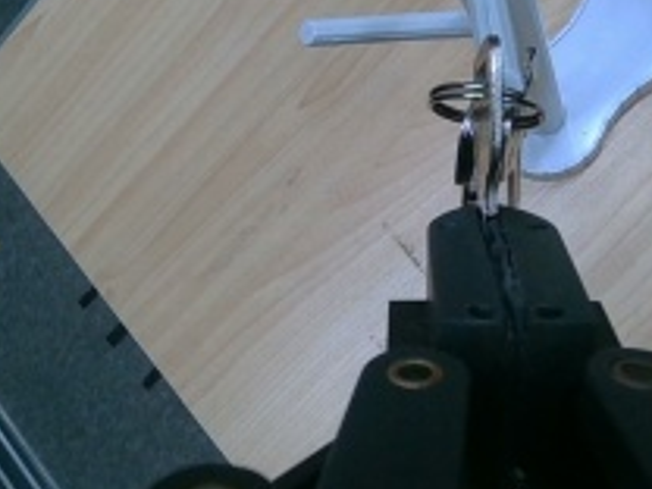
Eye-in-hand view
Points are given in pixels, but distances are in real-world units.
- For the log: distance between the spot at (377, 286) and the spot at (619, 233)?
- approx. 4.8 inches
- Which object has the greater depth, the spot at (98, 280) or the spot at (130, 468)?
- the spot at (130, 468)
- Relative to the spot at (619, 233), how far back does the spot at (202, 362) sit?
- approx. 3.3 inches
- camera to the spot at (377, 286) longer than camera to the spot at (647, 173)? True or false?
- true
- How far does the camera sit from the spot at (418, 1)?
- approx. 13.7 inches
